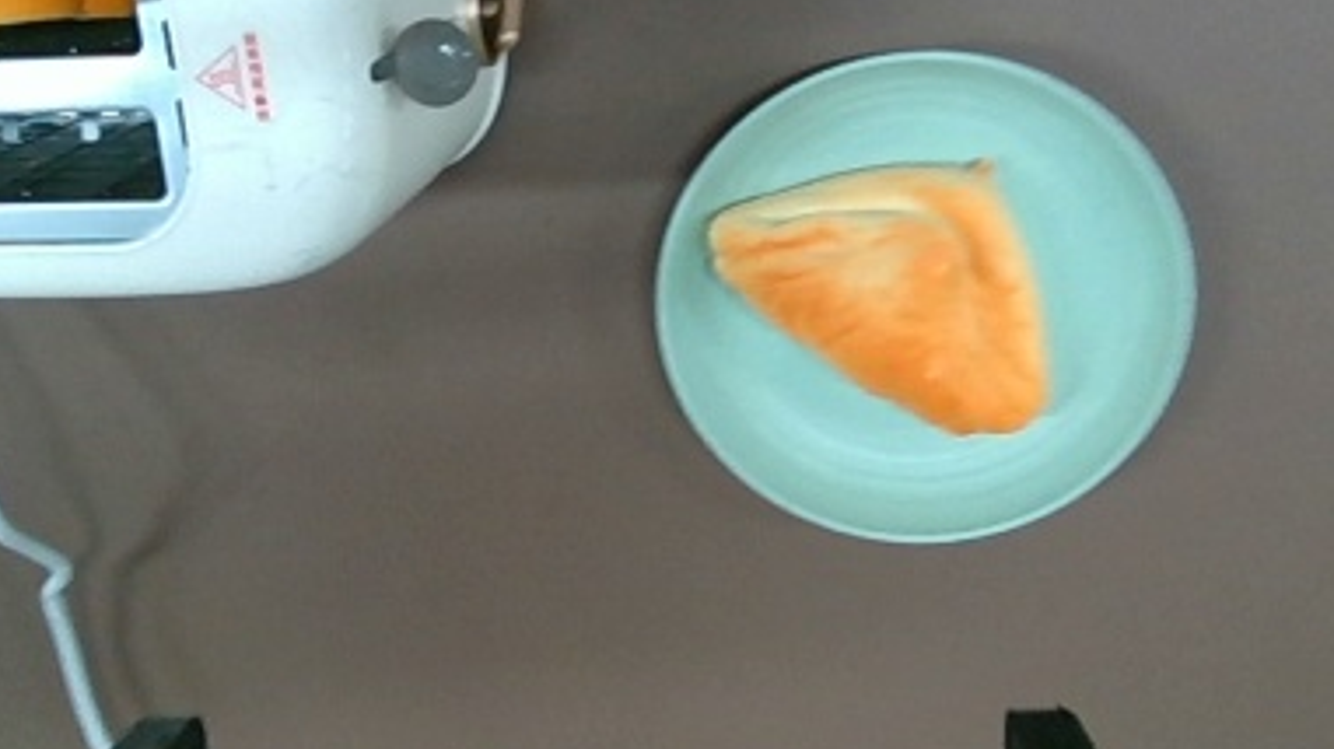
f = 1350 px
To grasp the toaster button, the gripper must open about 2cm.
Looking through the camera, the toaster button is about 37cm away.
